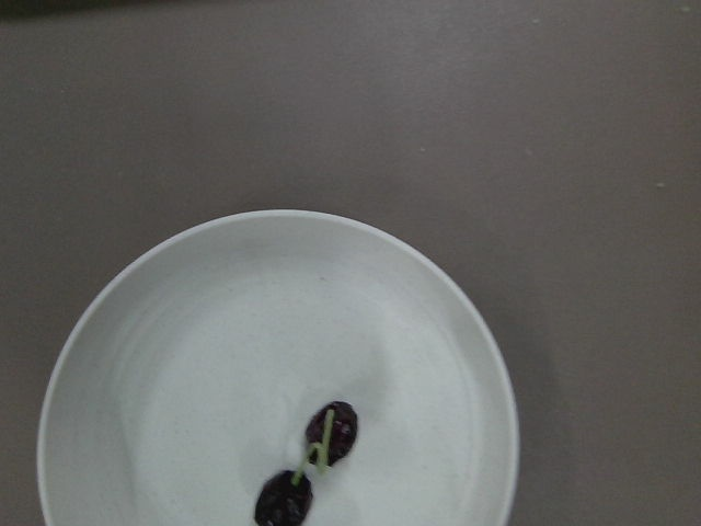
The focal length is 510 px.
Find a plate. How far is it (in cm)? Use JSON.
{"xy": [256, 318], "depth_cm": 23.6}
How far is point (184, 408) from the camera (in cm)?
23.1
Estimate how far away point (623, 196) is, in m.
0.251
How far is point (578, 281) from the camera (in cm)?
24.7
